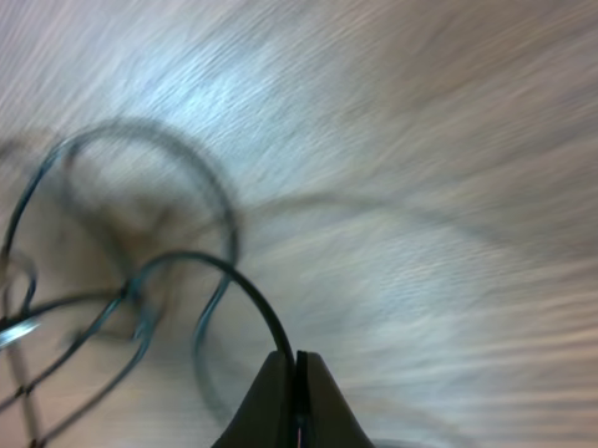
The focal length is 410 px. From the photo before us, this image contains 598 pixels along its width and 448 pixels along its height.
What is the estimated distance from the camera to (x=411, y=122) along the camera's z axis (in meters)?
0.122

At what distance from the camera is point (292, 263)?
17.1 cm

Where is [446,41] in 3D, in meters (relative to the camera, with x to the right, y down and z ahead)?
(0.040, -0.049, 0.108)

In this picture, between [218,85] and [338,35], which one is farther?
[218,85]

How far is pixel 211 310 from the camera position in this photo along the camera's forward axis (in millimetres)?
212

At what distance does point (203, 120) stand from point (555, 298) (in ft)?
0.450

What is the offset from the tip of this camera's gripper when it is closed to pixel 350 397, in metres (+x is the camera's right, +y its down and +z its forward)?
(0.026, 0.050, 0.102)

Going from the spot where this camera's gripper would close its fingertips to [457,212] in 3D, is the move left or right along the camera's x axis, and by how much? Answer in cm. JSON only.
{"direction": "right", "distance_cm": 5.2}

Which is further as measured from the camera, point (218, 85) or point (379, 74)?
point (218, 85)

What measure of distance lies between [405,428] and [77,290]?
219 mm

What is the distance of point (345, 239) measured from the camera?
153 millimetres

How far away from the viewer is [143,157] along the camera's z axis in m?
0.179

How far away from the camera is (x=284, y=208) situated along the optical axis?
15.8 centimetres

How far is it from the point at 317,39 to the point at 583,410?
157 millimetres

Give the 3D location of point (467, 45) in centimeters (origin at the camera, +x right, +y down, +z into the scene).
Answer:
(4.5, -4.7, 10.6)

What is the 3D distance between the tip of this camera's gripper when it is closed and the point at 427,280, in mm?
71

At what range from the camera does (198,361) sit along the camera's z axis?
0.243 meters

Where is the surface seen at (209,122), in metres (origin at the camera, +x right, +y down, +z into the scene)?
(-0.034, -0.039, 0.155)

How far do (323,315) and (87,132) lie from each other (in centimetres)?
13.8

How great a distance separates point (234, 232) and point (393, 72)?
0.309 feet

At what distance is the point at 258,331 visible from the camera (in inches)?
8.00

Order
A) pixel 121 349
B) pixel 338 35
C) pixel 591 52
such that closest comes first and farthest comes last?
1. pixel 591 52
2. pixel 338 35
3. pixel 121 349

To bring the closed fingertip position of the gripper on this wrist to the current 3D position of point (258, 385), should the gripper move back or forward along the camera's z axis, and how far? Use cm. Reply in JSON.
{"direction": "back", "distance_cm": 2.0}

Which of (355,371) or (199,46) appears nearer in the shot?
(199,46)

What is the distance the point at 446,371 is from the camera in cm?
16.3

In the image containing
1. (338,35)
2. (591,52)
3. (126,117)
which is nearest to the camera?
(591,52)

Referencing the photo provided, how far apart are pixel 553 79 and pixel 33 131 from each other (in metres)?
0.227
